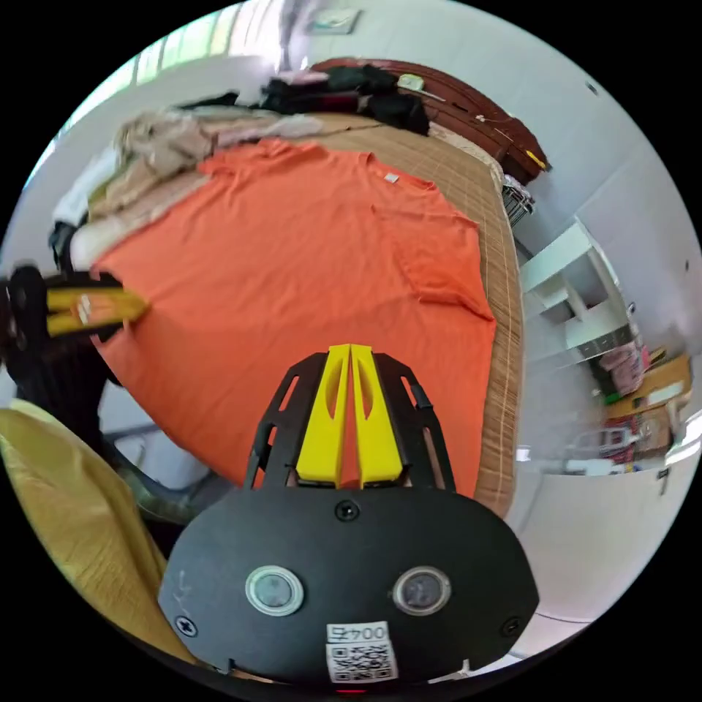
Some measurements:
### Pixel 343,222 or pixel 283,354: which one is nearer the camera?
pixel 283,354

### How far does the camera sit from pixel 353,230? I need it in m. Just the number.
0.318

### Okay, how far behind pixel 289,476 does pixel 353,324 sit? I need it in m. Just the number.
0.196

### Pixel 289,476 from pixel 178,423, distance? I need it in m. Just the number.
0.185

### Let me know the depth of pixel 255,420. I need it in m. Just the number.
0.176

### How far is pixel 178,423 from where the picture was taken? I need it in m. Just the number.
0.158

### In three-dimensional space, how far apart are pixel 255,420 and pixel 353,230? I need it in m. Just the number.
0.327

